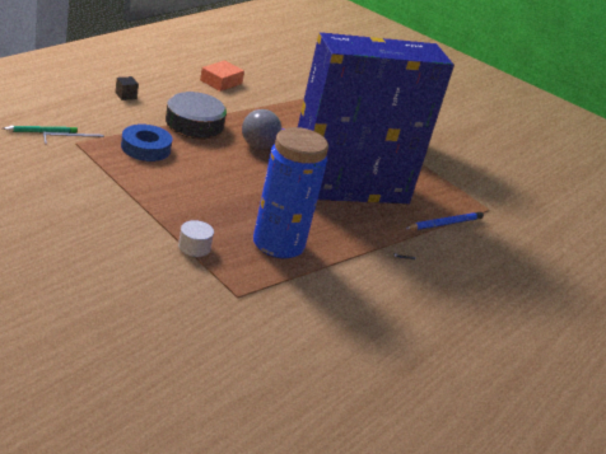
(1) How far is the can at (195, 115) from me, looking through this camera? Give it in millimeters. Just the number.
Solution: 1284
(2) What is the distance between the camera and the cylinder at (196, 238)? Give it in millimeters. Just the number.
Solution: 1054
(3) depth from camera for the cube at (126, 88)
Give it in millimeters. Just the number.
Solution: 1350
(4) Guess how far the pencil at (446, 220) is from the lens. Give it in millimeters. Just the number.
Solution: 1235
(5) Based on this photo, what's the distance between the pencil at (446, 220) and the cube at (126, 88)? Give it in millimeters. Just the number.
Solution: 502
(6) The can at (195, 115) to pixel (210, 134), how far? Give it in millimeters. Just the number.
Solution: 36
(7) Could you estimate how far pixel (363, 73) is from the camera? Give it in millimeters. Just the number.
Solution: 1134
